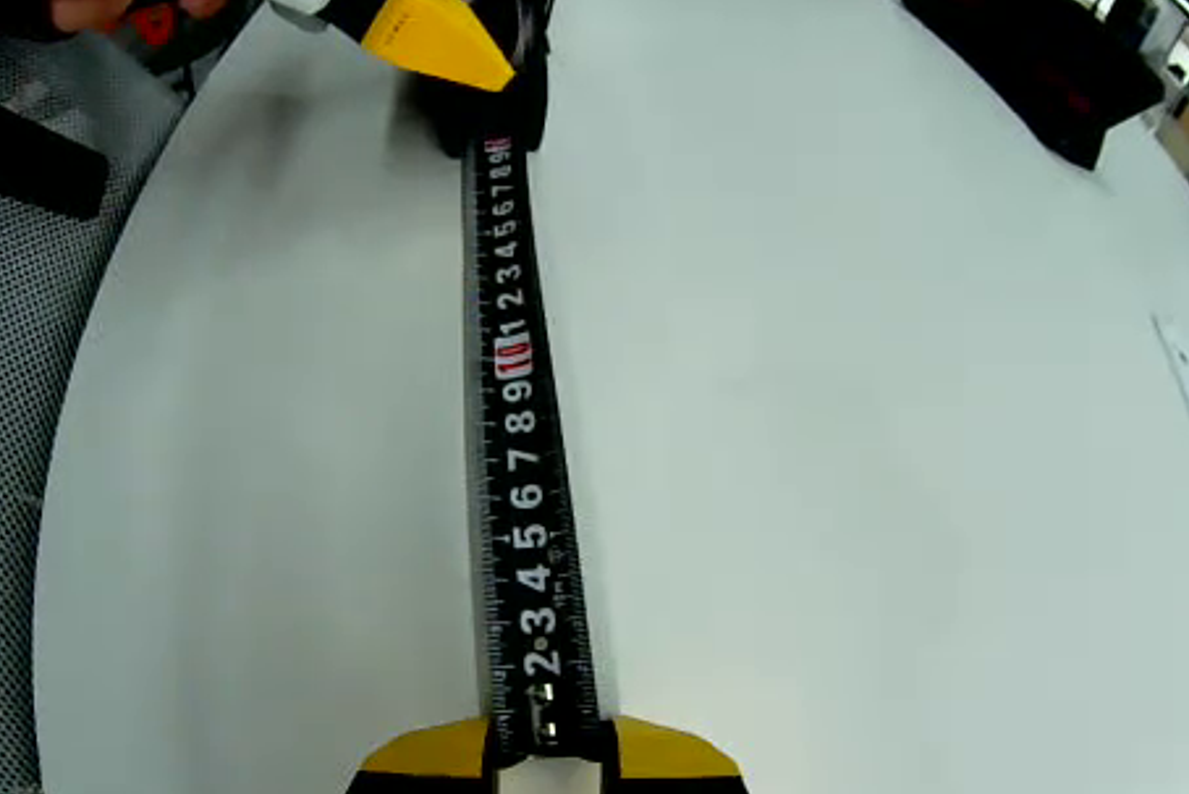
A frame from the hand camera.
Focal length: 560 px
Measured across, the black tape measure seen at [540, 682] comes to 0.022 m.
